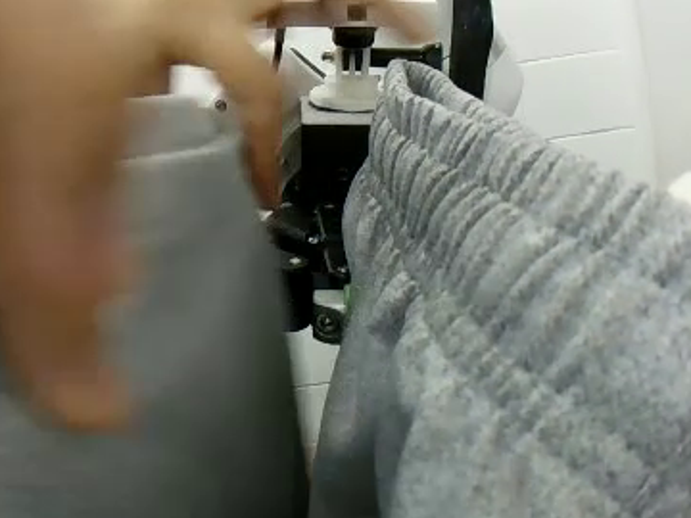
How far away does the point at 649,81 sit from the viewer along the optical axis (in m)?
1.64

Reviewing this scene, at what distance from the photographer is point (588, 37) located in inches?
65.04

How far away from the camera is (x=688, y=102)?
163.9 cm

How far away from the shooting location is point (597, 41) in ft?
5.42

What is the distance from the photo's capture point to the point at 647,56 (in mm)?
1617

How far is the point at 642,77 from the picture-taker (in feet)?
5.39

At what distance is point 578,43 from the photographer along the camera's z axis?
1661 mm

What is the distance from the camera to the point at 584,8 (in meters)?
1.63

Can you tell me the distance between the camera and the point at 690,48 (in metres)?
1.59
